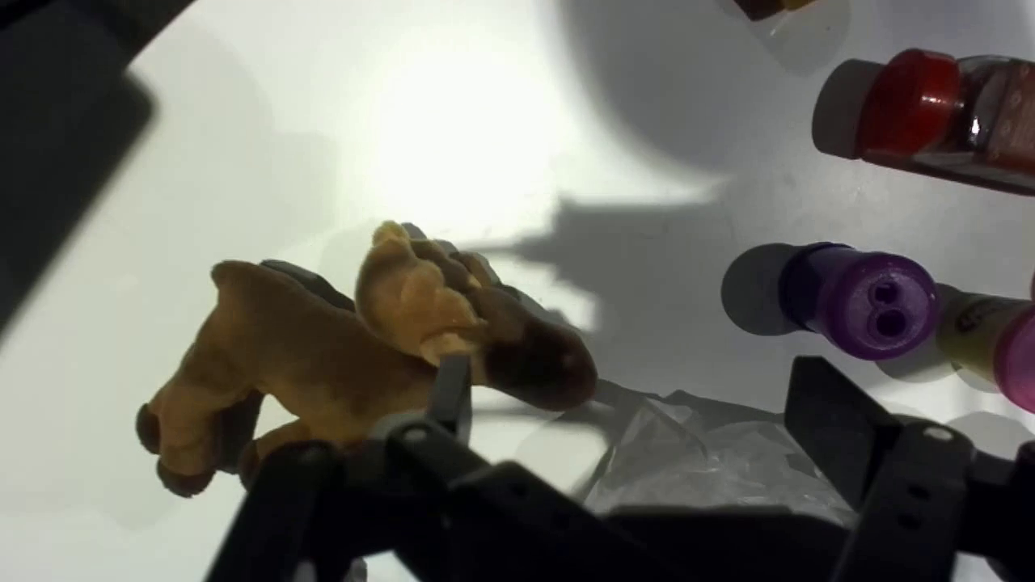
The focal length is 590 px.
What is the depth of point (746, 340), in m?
0.309
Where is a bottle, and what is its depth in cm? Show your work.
Position in the image: (947, 120)
Opposite edges: (943, 171), (963, 58)
Apparent span = sqrt((963 - 943)^2 + (171 - 58)^2) = 115 px
Physical span: about 4.9 cm
Depth = focal length * physical span / apparent span = 590 * 4.9 / 115 = 25.1 cm
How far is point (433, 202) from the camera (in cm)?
30.3
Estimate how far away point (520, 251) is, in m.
0.306
